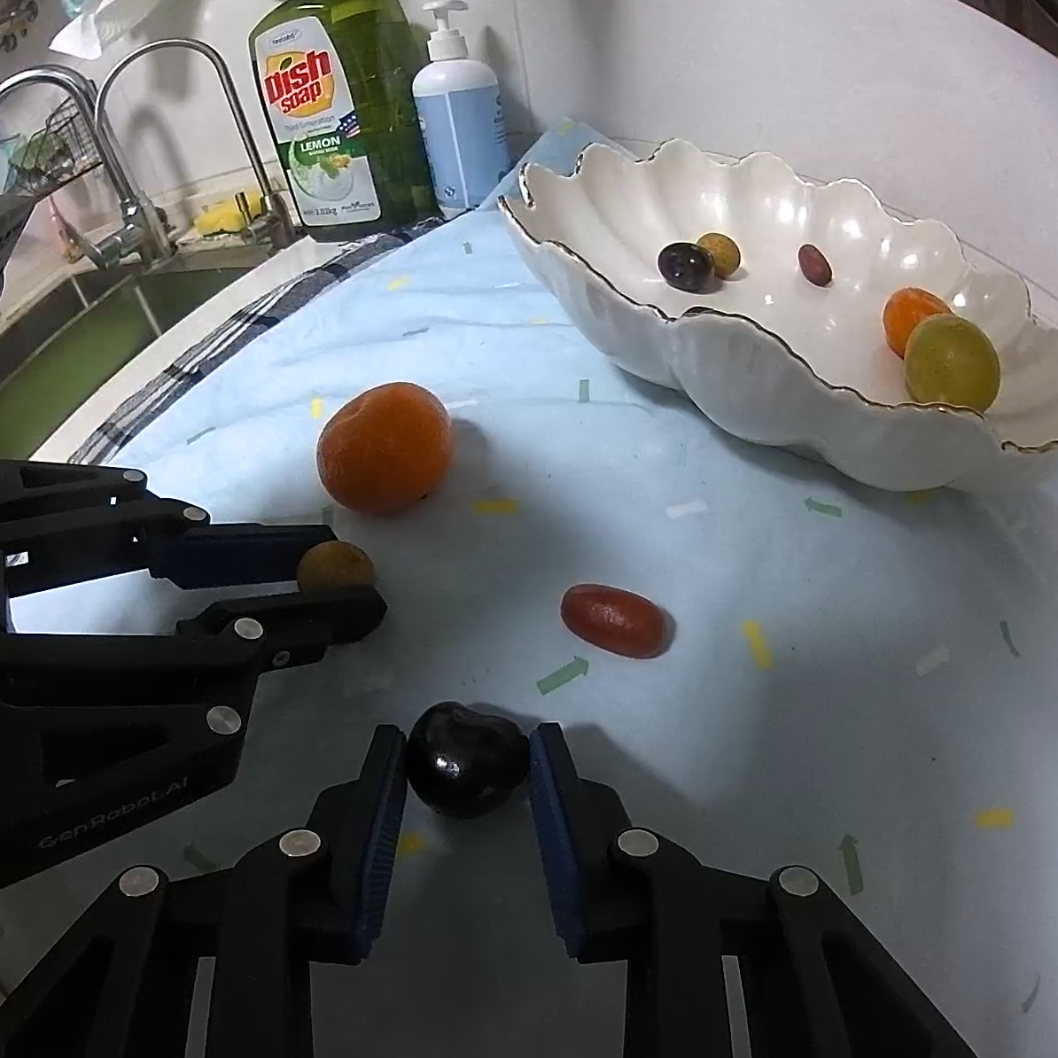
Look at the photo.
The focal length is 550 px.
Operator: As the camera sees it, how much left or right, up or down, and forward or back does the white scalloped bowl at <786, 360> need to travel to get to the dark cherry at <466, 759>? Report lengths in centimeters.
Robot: left 7.6 cm, down 9.0 cm, forward 0.5 cm
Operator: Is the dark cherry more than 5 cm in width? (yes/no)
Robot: no
